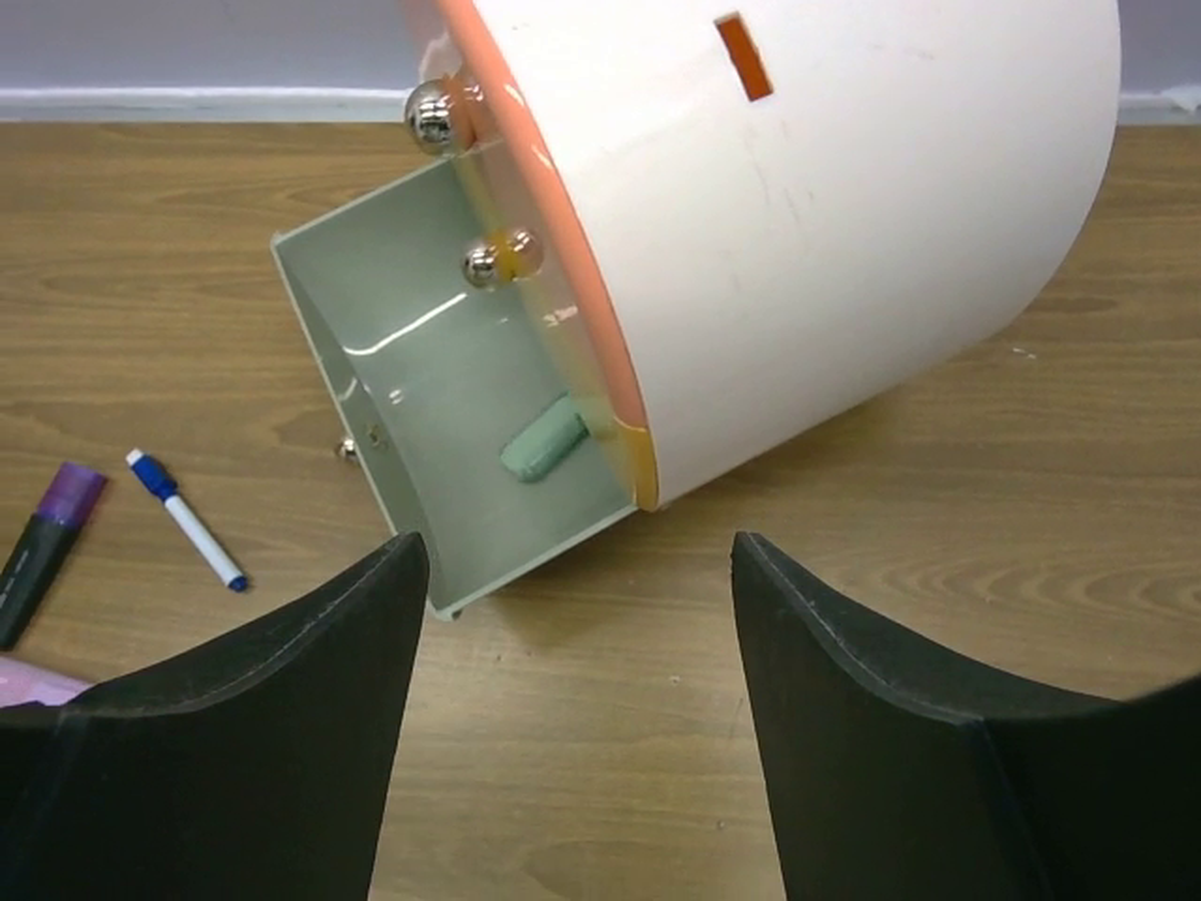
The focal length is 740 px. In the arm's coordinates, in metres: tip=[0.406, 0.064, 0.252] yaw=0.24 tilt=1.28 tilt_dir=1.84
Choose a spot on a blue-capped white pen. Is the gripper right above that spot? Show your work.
Blue-capped white pen: at (147, 470)
Spot straight below the gripper: (644, 681)
Error right in the image ≈ -0.281 m
Error up in the image ≈ 0.121 m
Image right, in the arm's axes = (cos(yaw), sin(yaw)) = (cos(0.24), sin(0.24)) = (0.971, 0.238)
Image up, in the arm's axes = (-sin(yaw), cos(yaw)) = (-0.238, 0.971)
Move = error right × image right + error up × image up = -0.281 × (0.971, 0.238) + 0.121 × (-0.238, 0.971) = (-0.302, 0.051) m
Target = tip + move = (0.406, 0.064) + (-0.302, 0.051) = (0.104, 0.115) m
Length of the move = √((-0.302)² + 0.051²) = 0.306 m
Lined up (within 0.02 m)? 0.306 ≥ 0.02, so no
